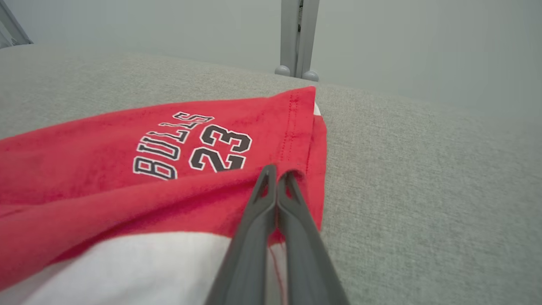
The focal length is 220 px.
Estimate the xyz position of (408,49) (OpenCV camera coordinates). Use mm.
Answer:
(273, -204, 429)

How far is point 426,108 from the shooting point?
21.6 centimetres

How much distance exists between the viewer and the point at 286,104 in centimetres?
16.3

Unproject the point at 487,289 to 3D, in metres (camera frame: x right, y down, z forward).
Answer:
(0.102, 0.065, 0.098)

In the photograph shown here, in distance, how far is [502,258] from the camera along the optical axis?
0.108 m

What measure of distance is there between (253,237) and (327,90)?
0.196 meters

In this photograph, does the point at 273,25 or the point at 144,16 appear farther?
the point at 144,16

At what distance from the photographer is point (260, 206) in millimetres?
77

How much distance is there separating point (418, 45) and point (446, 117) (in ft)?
1.005

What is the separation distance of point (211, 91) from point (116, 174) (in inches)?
4.99

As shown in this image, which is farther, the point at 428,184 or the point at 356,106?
the point at 356,106

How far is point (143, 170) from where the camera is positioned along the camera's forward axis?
0.117m

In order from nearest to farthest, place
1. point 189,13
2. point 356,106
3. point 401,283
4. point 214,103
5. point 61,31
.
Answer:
point 401,283
point 214,103
point 356,106
point 189,13
point 61,31

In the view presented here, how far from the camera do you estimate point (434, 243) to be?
0.113 metres

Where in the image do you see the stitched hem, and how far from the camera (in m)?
[293, 129], 0.152 m

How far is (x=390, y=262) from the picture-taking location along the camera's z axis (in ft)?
0.348

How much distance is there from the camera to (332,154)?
15.6 centimetres

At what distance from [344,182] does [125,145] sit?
13.3 centimetres
